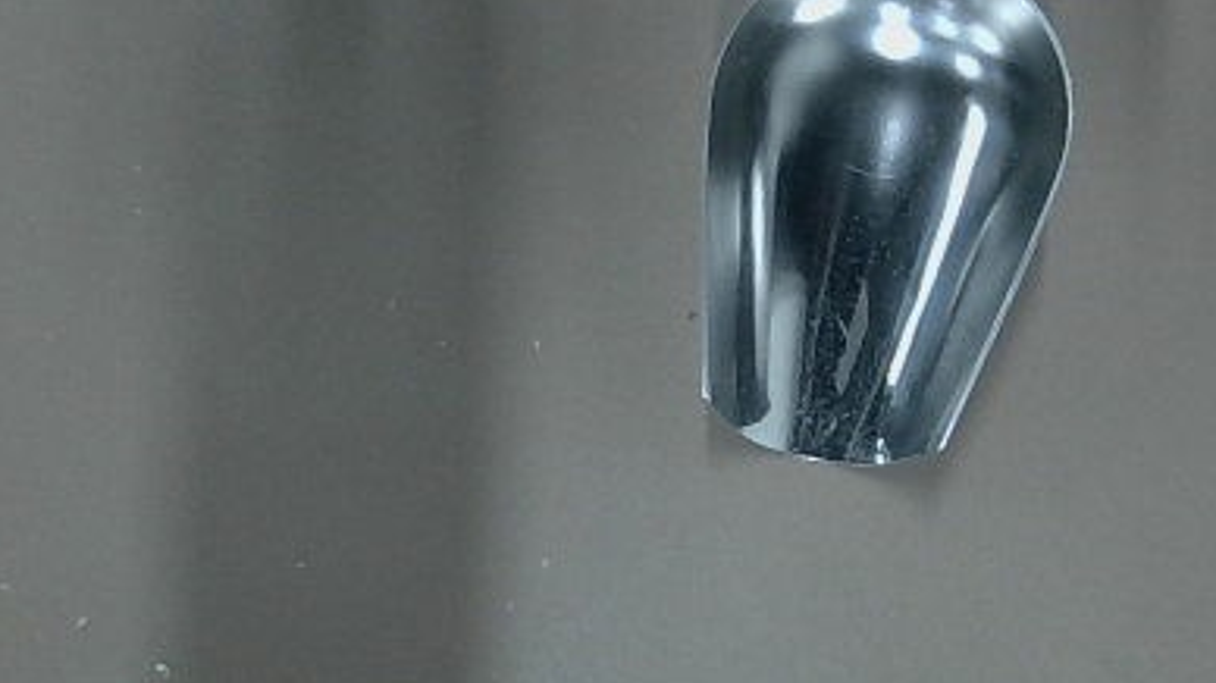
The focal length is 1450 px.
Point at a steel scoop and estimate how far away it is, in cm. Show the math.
Pixel: (879, 236)
Edges: (747, 12), (1048, 20)
Apparent size = sqrt((1048 - 747)**2 + (20 - 12)**2) = 301 px
Real size ~ 8.1 cm
Depth = focal length * real size / apparent size = 1450 * 8.1 / 301 = 39.0 cm
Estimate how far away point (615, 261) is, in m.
0.426
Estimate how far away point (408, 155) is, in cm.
42.4
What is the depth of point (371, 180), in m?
0.424
